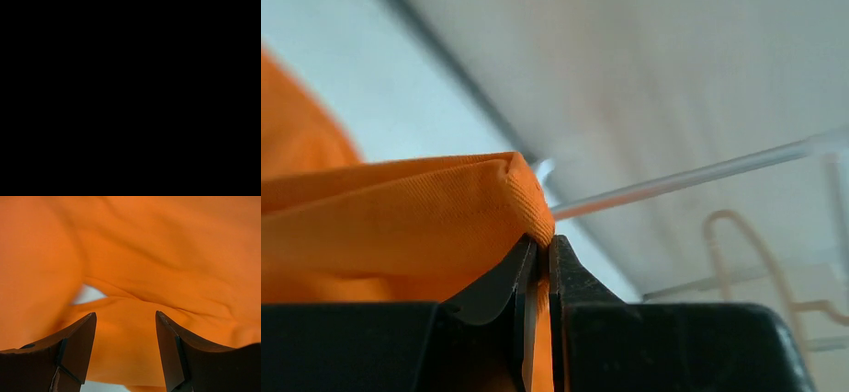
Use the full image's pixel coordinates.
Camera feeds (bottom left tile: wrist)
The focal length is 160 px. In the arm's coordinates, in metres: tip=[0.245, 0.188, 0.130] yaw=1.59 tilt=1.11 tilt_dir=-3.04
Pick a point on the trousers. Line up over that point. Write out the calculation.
Trousers: pixel (134, 269)
Where the gripper would land: (139, 322)
Offset right in the picture ≈ -0.006 m
Offset up in the picture ≈ 0.084 m
Picture right, in the arm's axes = (cos(yaw), sin(yaw)) = (cos(1.59), sin(1.59)) = (-0.019, 1.000)
Picture up, in the arm's axes = (-sin(yaw), cos(yaw)) = (-1.000, -0.019)
Move = offset right * picture right + offset up * picture up = -0.006 * (-0.019, 1.000) + 0.084 * (-1.000, -0.019) = (-0.084, -0.008) m
New position = tip + move = (0.245, 0.188) + (-0.084, -0.008) = (0.161, 0.180) m
Length of the move = sqrt((-0.084)^2 + (-0.008)^2) = 0.084 m
Already lined up (within 0.02 m)? 0.084 >= 0.02, so no
